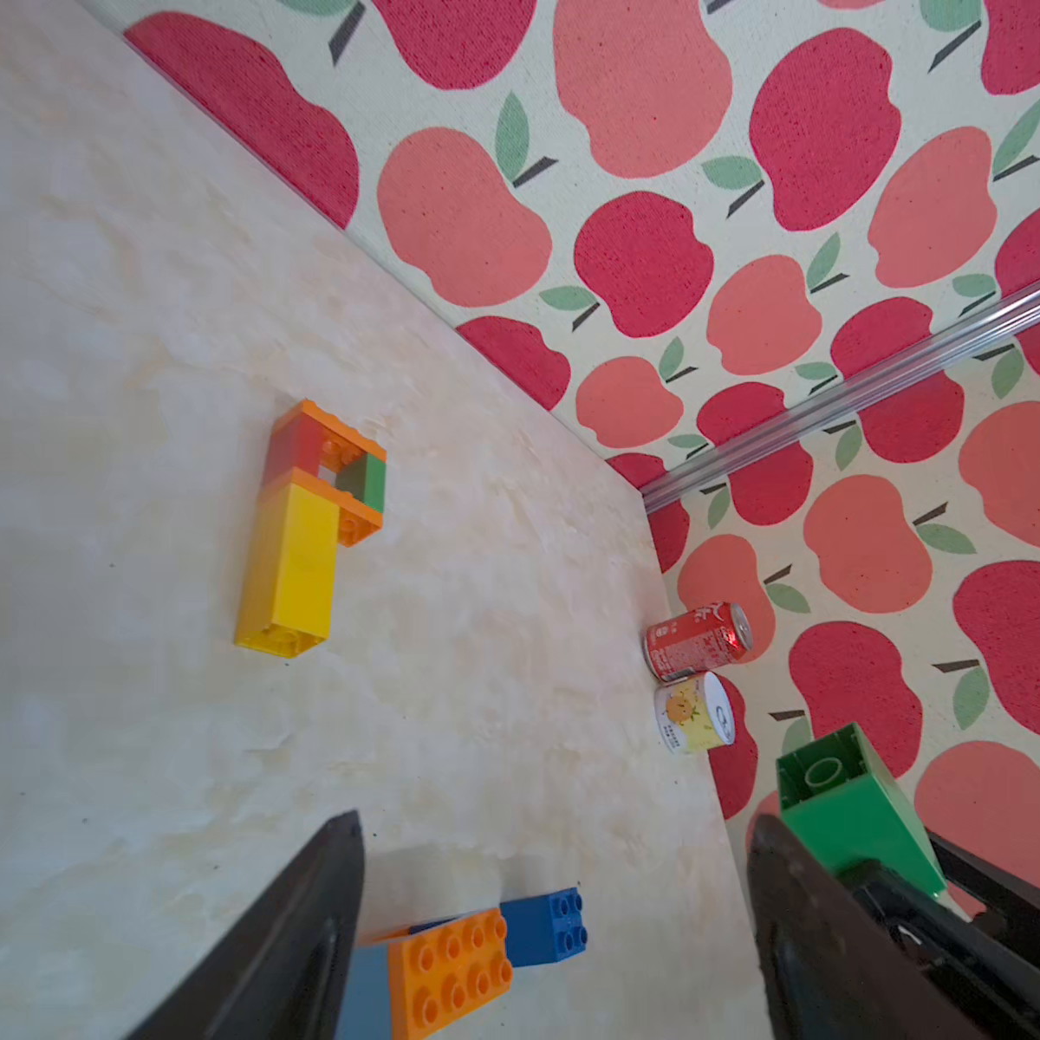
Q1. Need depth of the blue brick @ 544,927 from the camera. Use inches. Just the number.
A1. 13.4

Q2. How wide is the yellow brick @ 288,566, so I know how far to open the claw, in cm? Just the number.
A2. 4.3

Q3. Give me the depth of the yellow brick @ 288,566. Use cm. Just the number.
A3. 29.3

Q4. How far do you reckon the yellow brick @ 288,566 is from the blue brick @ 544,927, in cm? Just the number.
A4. 24.4

